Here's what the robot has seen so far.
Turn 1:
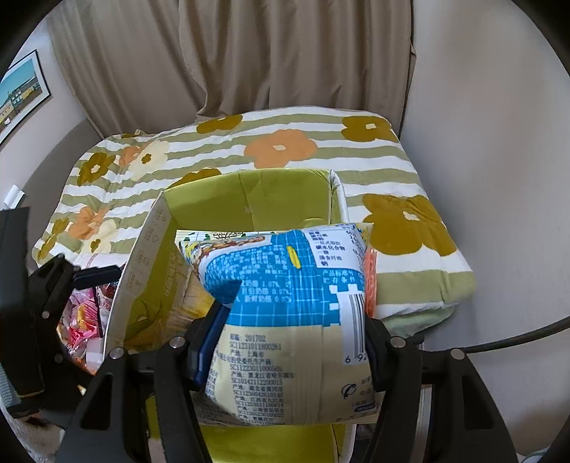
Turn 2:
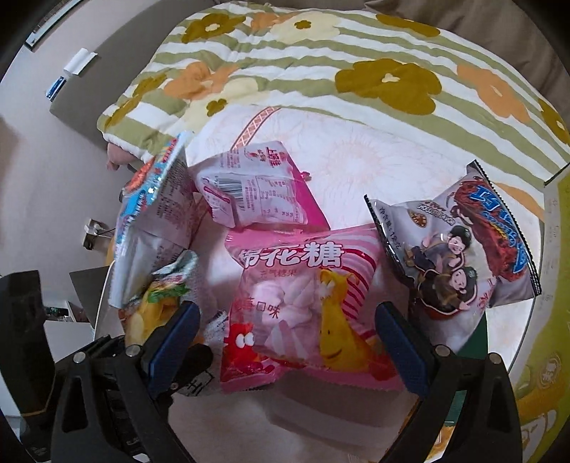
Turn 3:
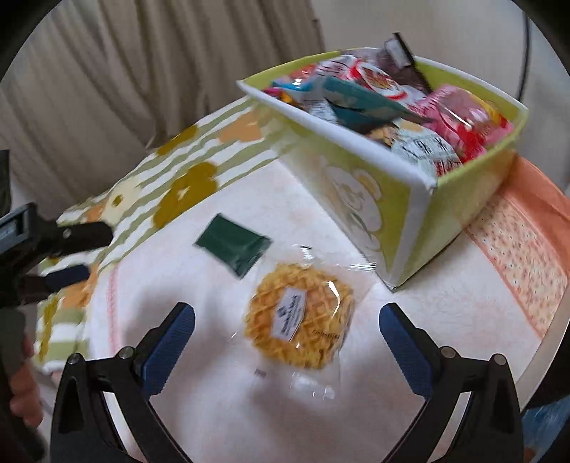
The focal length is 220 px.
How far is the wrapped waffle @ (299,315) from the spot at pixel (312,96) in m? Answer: About 0.23 meters, straight-line.
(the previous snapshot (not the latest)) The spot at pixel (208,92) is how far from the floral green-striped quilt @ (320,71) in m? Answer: It comes to 0.32 meters.
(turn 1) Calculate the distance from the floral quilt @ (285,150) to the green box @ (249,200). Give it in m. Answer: Around 0.57 meters.
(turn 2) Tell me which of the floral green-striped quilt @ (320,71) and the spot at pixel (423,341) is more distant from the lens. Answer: The floral green-striped quilt @ (320,71) is the farther one.
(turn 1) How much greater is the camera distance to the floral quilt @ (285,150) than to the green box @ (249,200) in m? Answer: Roughly 0.49 meters farther from the camera.
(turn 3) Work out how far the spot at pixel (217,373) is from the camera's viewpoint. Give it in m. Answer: It's roughly 0.20 meters from the lens.
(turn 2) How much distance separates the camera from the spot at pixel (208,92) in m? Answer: It's about 0.49 meters away.
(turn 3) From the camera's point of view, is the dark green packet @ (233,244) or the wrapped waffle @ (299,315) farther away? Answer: The more distant is the dark green packet.
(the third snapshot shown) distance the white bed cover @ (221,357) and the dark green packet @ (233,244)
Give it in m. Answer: roughly 0.14 meters
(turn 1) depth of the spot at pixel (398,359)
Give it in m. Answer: Estimated at 0.06 meters.
